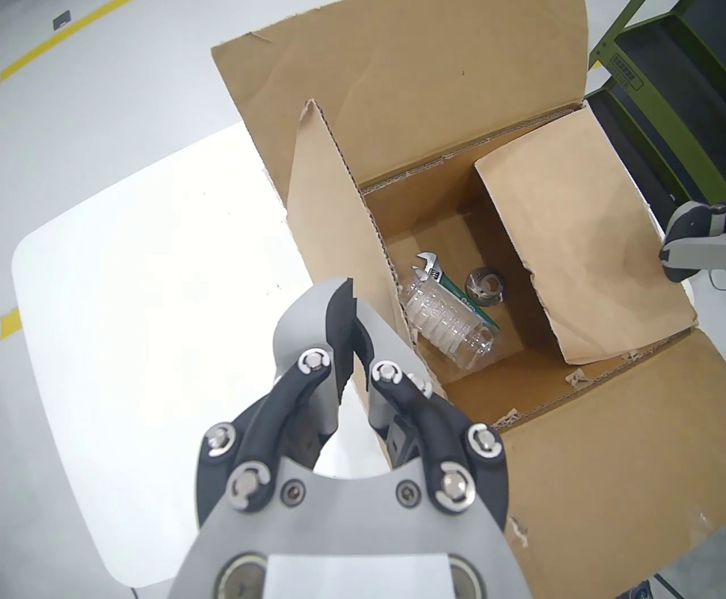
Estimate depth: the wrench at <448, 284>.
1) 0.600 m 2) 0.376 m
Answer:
2) 0.376 m
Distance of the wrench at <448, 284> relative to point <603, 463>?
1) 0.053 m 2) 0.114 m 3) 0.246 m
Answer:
3) 0.246 m
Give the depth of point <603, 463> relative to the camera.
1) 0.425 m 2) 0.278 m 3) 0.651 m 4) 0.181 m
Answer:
4) 0.181 m
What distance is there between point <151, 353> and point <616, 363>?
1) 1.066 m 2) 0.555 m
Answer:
2) 0.555 m
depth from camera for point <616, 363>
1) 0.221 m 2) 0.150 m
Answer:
1) 0.221 m
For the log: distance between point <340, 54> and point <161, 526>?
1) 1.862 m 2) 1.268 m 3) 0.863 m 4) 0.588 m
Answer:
4) 0.588 m
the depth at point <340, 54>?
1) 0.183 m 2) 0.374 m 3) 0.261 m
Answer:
1) 0.183 m
